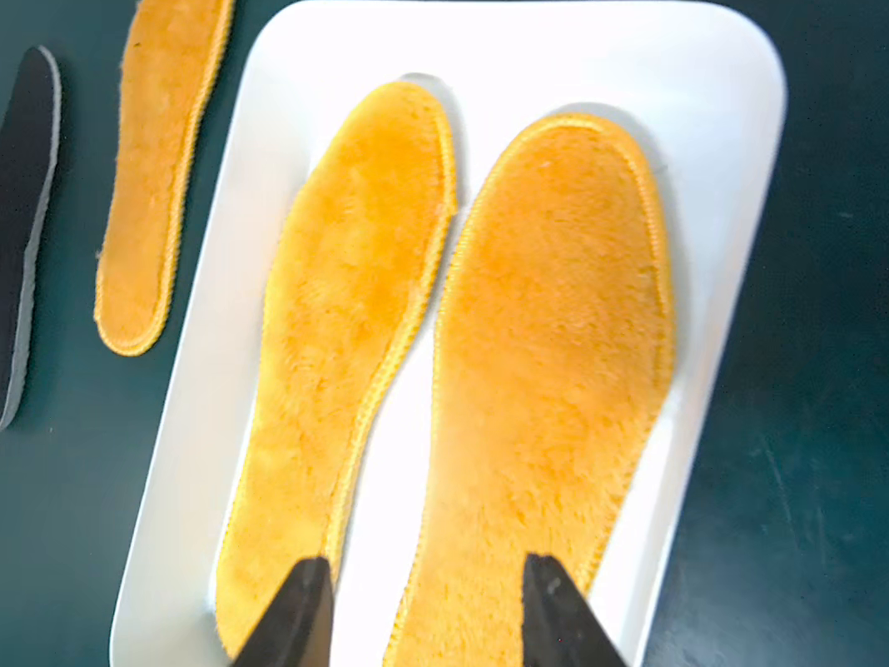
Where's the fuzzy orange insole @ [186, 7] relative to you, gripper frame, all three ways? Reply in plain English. Move 12.5 centimeters left, 7.6 centimeters up and 26.6 centimeters forward.
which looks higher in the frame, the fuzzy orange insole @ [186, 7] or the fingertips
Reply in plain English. In the frame, the fuzzy orange insole @ [186, 7] appears higher than the fingertips.
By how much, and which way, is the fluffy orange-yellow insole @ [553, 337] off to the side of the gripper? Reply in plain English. Approximately 4.1 centimeters right.
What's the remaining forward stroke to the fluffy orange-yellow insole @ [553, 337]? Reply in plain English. Approx. 9.2 centimeters.
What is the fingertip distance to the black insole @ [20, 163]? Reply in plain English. Estimated at 39.8 centimeters.
